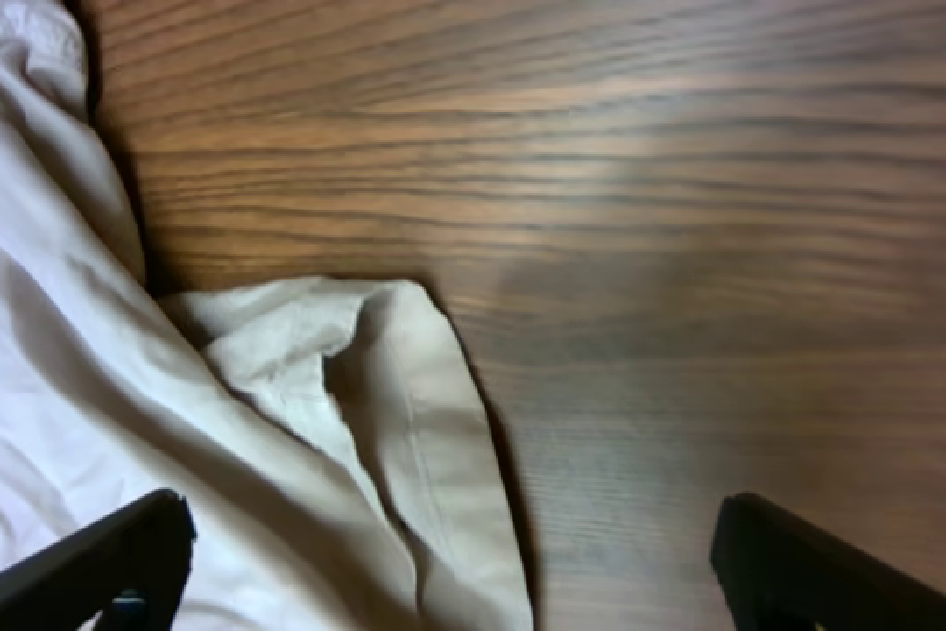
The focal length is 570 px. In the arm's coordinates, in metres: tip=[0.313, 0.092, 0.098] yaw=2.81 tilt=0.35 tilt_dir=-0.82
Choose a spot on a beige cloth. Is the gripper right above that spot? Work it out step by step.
Beige cloth: at (90, 395)
Spot straight below the gripper: (552, 333)
Offset right in the picture ≈ -0.174 m
Offset up in the picture ≈ -0.032 m
Picture right, in the arm's axes = (cos(yaw), sin(yaw)) = (cos(2.81), sin(2.81)) = (-0.946, 0.326)
Picture up, in the arm's axes = (-sin(yaw), cos(yaw)) = (-0.326, -0.946)
Move = offset right × picture right + offset up × picture up = -0.174 × (-0.946, 0.326) + (-0.032) × (-0.326, -0.946) = (0.175, -0.026) m
Target = tip + move = (0.313, 0.092) + (0.175, -0.026) = (0.488, 0.066) m
Distance to move = √(0.175² + (-0.026)²) = 0.177 m
Lined up (within 0.02 m)? 0.177 ≥ 0.02, so no
